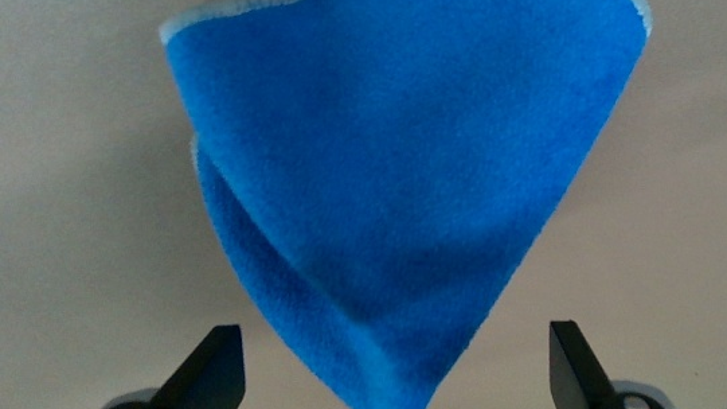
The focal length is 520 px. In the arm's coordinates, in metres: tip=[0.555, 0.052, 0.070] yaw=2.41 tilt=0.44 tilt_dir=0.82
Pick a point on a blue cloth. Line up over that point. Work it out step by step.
Blue cloth: pixel (398, 112)
Going straight down, the gripper lands at: (398, 330)
Gap right in the image ≈ 0.001 m
Gap up in the image ≈ 0.064 m
Image right, in the arm's axes = (cos(yaw), sin(yaw)) = (cos(2.41), sin(2.41)) = (-0.744, 0.668)
Image up, in the arm's axes = (-sin(yaw), cos(yaw)) = (-0.668, -0.744)
Move = gap right · image right + gap up · image up = 0.001 · (-0.744, 0.668) + 0.064 · (-0.668, -0.744) = (-0.043, -0.047) m
New position = tip + move = (0.555, 0.052) + (-0.043, -0.047) = (0.512, 0.005) m
Distance to move = √((-0.043)² + (-0.047)²) = 0.064 m
Lined up before the move (within 0.02 m)? 0.064 ≥ 0.02, so no
